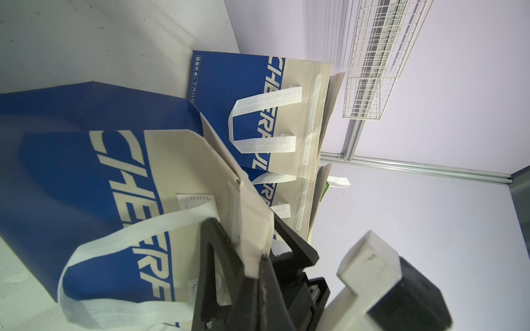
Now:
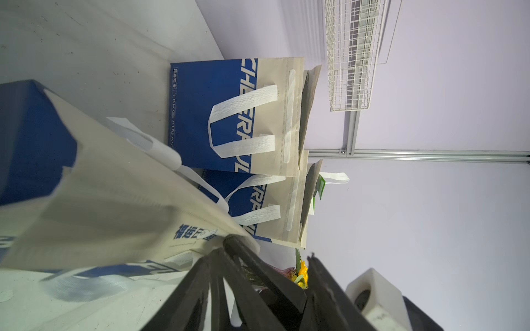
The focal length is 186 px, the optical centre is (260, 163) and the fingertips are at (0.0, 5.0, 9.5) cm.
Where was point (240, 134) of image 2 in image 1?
[261, 131]
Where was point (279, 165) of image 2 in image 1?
[298, 166]
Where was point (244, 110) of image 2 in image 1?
[267, 108]
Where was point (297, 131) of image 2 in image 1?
[318, 135]
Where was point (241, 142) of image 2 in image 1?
[263, 140]
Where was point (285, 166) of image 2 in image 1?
[303, 168]
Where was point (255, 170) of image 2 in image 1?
[273, 169]
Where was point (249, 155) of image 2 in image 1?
[269, 154]
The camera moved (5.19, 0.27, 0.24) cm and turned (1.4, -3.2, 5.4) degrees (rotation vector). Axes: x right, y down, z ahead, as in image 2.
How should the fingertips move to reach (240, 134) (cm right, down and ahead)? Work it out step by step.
Same point in image 1: (261, 131)
Lens distortion: small
Without the rotation = (261, 131) rotated by (-1.4, 3.2, -5.4) degrees = (269, 135)
Disparity in x = 269 − 240 = 29 px
Pixels from centre = 269 − 260 = 9 px
Depth = (focal length × move right − pixels from centre × move ahead) / disparity = (186 × 5.19 − 9 × 0.24) / 29 = (965.34 − 2.16) / 29 = 963.18 / 29 = 33.2 cm
Right of the camera ≈ -3.5 cm
Down from the camera ≈ -4.8 cm
From the fingertips = (right, down, depth) − fingertips = (-3.5, -4.8, 33.2) − (0.0, 5.0, 9.5) = (-3.5, -9.8, 23.7) cm
Between the fingers? no
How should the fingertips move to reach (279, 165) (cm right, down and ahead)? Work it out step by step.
Same point in image 1: (298, 166)
Lens distortion: small
Without the rotation = (298, 166) rotated by (-1.4, 3.2, -5.4) degrees = (309, 166)
Disparity in x = 309 − 279 = 30 px
Pixels from centre = 309 − 260 = 49 px
Depth = (focal length × move right − pixels from centre × move ahead) / disparity = (186 × 5.19 − 49 × 0.24) / 30 = (965.34 − 11.76) / 30 = 953.58 / 30 = 31.8 cm
Right of the camera = (x − centre x) × depth / focal length = (279 − 260) × 31.8 / 186 = 3.2 cm
Down from the camera = (y − centre y) × depth / focal length = (165 − 163) × 31.8 / 186 = 0.3 cm
From the fingertips = (right, down, depth) − fingertips = (3.2, 0.3, 31.8) − (0.0, 5.0, 9.5) = (3.2, -4.7, 22.3) cm
Between the fingers? no
